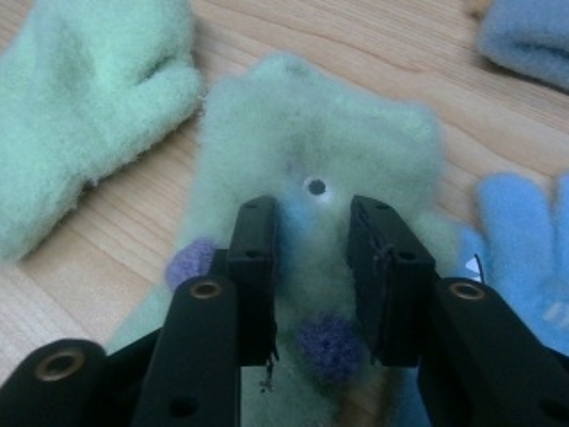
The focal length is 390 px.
Report the depth value at pixel (x=297, y=289). Report lengths in centimeters. Return JSON. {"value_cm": 9.0}
I'd like to know which is nearer the camera: pixel (x=251, y=66) or the purple pom-pom seen at (x=329, y=346). Return JSON. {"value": "purple pom-pom seen at (x=329, y=346)"}
How much distance lies between the purple pom-pom seen at (x=329, y=346) and pixel (x=525, y=41), point to point (centimeters)? Return JSON. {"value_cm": 11.9}
quick q: pixel (x=402, y=56) farther from cam than pixel (x=416, y=315)? Return JSON. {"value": true}
What's the z-distance of pixel (x=168, y=38) from the camera (centimeters)? Return JSON. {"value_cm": 13.1}
how far is pixel (x=251, y=66) from pixel (x=402, y=56) in real life
Report lengths in centimeters. Return JSON. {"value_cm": 5.9}
Estimate depth: pixel (x=525, y=41). Report lengths in centimeters. Return JSON. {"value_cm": 12.8}
